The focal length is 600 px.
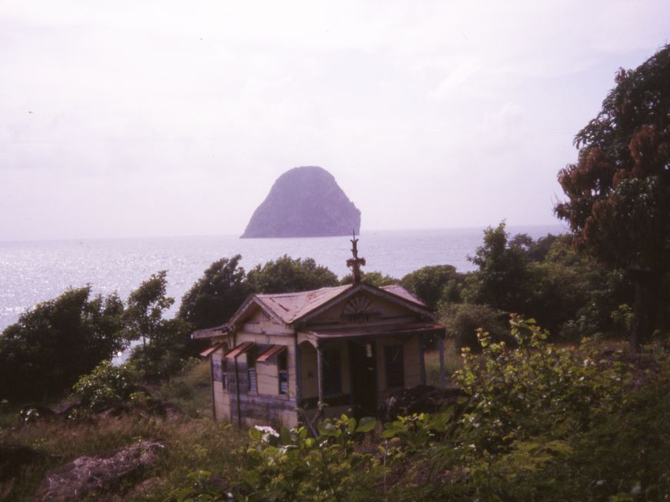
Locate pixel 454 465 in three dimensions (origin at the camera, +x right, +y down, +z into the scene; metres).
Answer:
(0.83, 1.49, 4.11)

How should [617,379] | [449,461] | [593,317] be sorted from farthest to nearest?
[593,317], [617,379], [449,461]

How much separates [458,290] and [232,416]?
2453 cm

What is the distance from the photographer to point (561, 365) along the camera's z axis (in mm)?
6094

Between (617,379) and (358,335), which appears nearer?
(617,379)

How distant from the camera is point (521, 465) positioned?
335 cm

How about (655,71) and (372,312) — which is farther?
(655,71)

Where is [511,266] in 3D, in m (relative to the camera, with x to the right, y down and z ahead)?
(10.82, 0.94, 36.23)

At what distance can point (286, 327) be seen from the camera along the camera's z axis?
19986 millimetres

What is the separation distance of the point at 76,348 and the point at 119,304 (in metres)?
5.07

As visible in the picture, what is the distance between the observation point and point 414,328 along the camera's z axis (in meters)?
20.4

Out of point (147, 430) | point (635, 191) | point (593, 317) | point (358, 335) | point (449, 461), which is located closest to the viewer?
point (449, 461)

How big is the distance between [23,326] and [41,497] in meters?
28.5

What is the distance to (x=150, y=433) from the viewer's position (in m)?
13.1

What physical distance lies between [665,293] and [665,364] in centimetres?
2866

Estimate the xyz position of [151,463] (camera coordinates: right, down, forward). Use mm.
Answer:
(-2921, 3379, 9567)

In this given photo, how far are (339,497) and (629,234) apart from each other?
22.9m

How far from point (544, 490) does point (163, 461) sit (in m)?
7.78

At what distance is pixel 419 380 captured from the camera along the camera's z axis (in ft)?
70.0

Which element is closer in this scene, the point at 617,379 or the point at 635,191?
the point at 617,379

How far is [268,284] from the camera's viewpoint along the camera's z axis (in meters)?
49.6

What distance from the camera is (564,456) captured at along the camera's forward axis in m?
3.57

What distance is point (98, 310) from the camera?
121 ft
